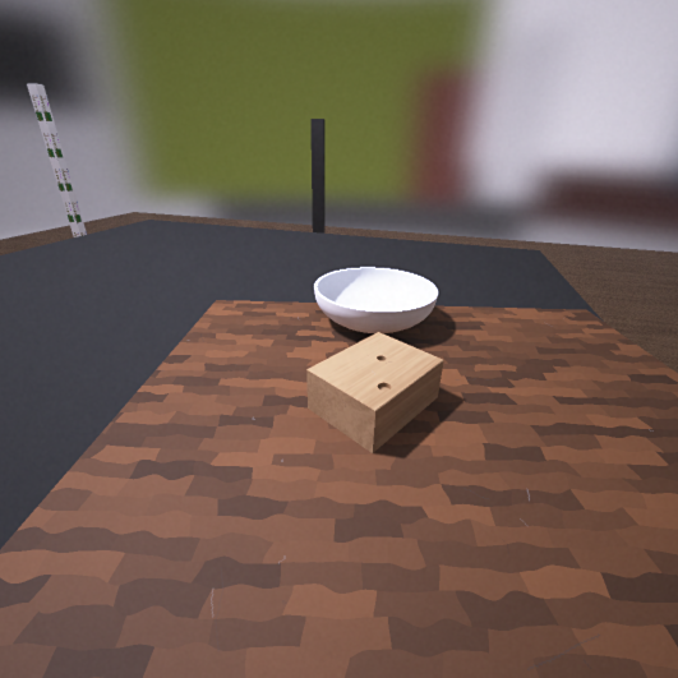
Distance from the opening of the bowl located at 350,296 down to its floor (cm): 3
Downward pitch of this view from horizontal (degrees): 29
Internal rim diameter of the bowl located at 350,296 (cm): 12
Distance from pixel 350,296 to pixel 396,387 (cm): 20
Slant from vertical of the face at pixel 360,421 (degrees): 0
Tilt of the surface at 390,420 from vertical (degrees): 0
